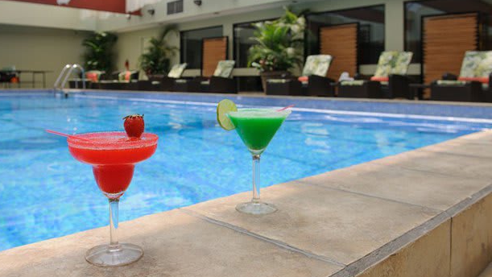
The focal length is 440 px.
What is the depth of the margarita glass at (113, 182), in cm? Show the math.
Endpoints: (110, 131), (110, 267)
Physical span ≈ 27.8 cm
Apparent span = 267 - 131 = 136 px
Distance from the camera = focal length * physical span / apparent span = 440 * 27.8 / 136 = 89.9 cm
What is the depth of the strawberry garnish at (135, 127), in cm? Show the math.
Endpoints: (134, 114), (134, 138)
Physical span ≈ 4.9 cm
Apparent span = 138 - 114 = 24 px
Distance from the camera = focal length * physical span / apparent span = 440 * 4.9 / 24 = 89.8 cm
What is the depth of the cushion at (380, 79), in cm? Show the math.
Endpoints: (370, 79), (388, 79)
Physical span ≈ 38.1 cm
Apparent span = 388 - 370 = 18 px
Distance from the camera = focal length * physical span / apparent span = 440 * 38.1 / 18 = 931.3 cm
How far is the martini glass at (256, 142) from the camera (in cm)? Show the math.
Endpoints: (259, 109), (259, 214)
Physical span ≈ 30.2 cm
Apparent span = 214 - 109 = 105 px
Distance from the camera = focal length * physical span / apparent span = 440 * 30.2 / 105 = 126.6 cm
